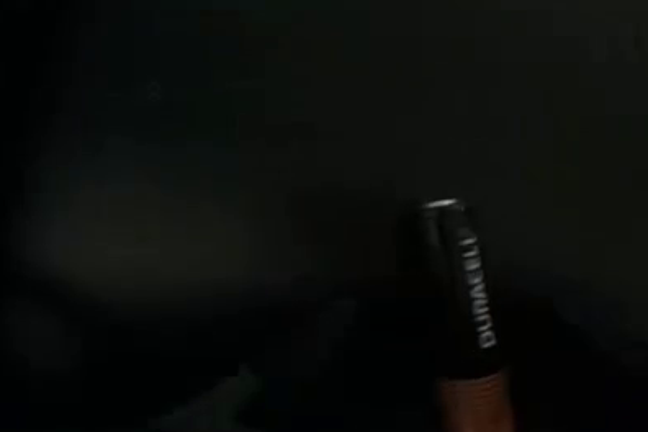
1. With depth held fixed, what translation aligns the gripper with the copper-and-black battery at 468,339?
4 mm to the right, 3 mm down
